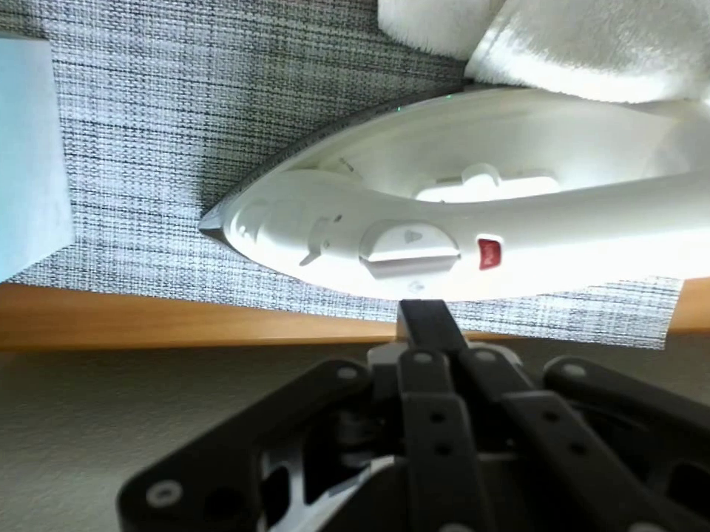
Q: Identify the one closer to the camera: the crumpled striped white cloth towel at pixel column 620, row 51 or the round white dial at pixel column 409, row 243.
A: I'd say the round white dial.
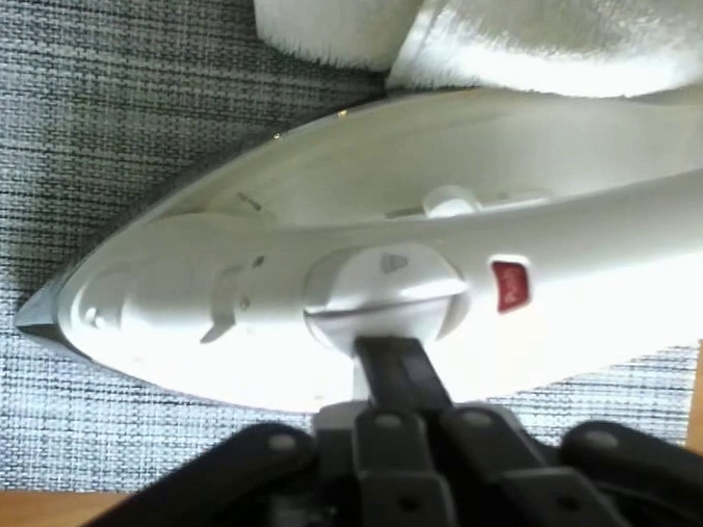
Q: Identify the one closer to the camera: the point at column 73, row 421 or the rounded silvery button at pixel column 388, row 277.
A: I'd say the rounded silvery button at pixel column 388, row 277.
